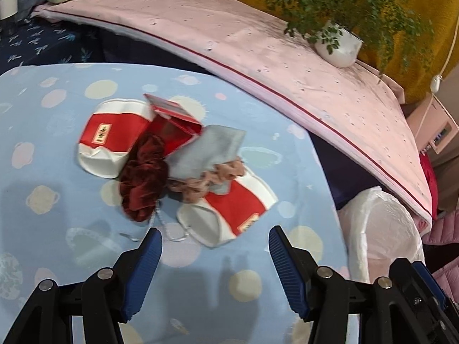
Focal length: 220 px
What is the maximum extent of the dark red scrunchie? Give it in mm. Reply in plain English.
=> About 76 mm.
Need depth of the potted plant near (338, 10) from the camera. Give it in mm. Reply in plain English.
=> The depth is 487 mm.
what is distance of the dark red scrunchie to the camera
Give it in mm. Reply in plain English.
=> About 177 mm from the camera.
